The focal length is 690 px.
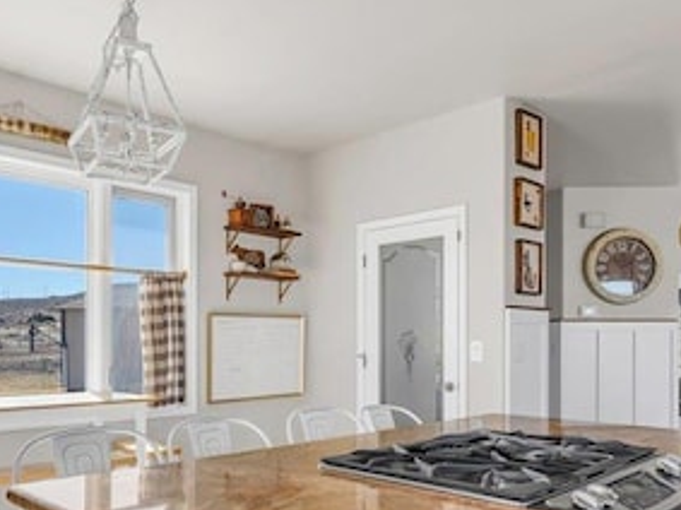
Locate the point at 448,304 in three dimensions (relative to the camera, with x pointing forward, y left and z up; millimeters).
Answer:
(4395, -648, -326)

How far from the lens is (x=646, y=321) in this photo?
235 inches

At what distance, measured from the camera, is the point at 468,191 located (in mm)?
4375

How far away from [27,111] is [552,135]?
11.3ft

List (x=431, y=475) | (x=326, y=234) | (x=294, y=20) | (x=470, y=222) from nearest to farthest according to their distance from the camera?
(x=431, y=475) → (x=294, y=20) → (x=470, y=222) → (x=326, y=234)

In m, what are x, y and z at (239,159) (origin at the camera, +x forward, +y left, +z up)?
(4.92, 0.73, 0.65)

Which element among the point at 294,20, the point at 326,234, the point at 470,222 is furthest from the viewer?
the point at 326,234

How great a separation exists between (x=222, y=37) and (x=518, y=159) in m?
1.94

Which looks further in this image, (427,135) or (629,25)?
(427,135)

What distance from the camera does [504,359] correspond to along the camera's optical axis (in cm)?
406

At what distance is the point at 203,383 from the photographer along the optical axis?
4434 millimetres

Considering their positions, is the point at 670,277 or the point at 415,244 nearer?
the point at 415,244

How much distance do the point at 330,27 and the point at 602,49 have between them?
1.38m

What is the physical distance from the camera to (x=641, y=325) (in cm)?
590

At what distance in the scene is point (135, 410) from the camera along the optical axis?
3.51 meters

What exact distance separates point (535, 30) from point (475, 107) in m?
0.97

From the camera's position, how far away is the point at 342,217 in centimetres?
513

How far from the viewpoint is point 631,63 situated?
12.9 feet

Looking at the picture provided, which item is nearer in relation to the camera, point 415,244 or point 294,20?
point 294,20

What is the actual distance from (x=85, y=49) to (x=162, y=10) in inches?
23.0

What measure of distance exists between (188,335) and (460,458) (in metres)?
2.93

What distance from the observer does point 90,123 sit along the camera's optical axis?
247 centimetres

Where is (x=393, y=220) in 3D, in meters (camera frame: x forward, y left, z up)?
(4.75, -0.33, 0.21)
